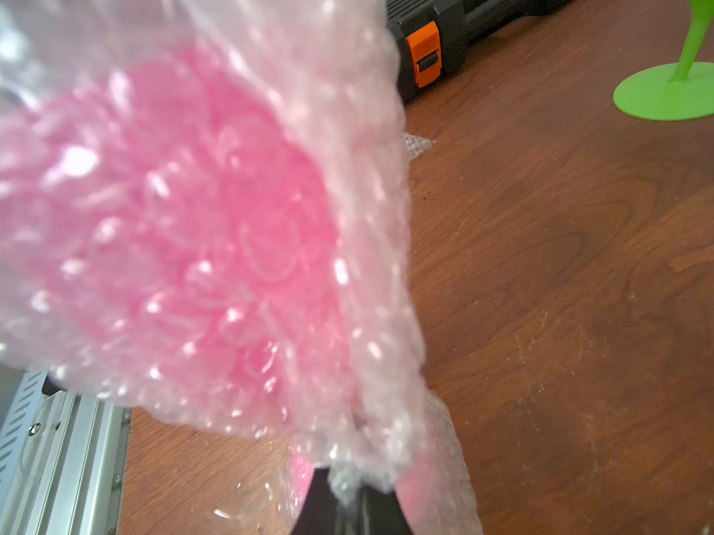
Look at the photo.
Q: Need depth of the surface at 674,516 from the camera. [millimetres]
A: I'd say 110 mm.
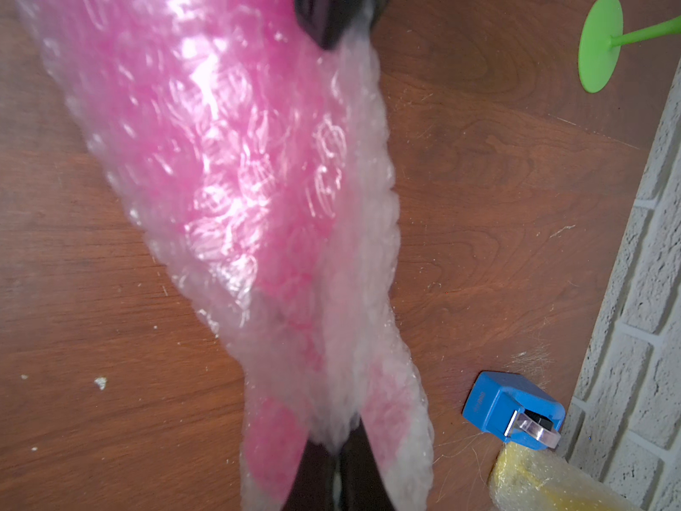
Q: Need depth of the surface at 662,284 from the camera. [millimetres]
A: I'd say 406 mm.
